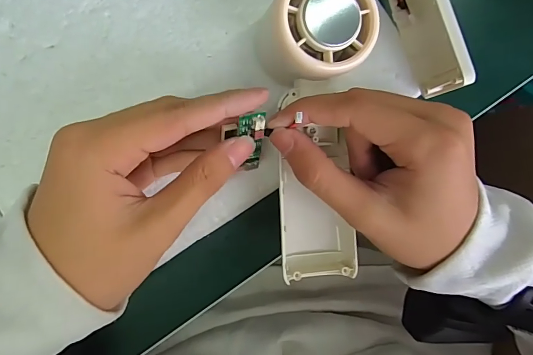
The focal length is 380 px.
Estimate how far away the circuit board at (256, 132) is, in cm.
20.5
